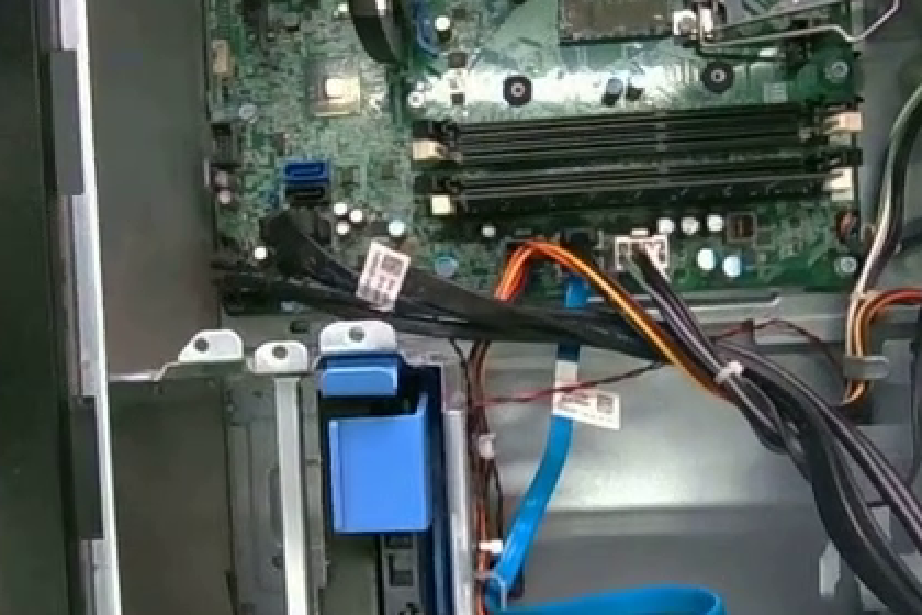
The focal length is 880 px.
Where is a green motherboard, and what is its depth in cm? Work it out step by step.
Location: (547, 102)
Endpoints: (209, 62), (855, 62)
Size in pixels = 855 − 209 = 646 px
Physical size ≈ 24.6 cm
Depth = focal length × physical size ÷ size in pixels = 880 × 24.6 ÷ 646 = 33.5 cm
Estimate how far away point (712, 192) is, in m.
0.315
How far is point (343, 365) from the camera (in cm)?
19.7
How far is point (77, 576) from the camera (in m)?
0.192
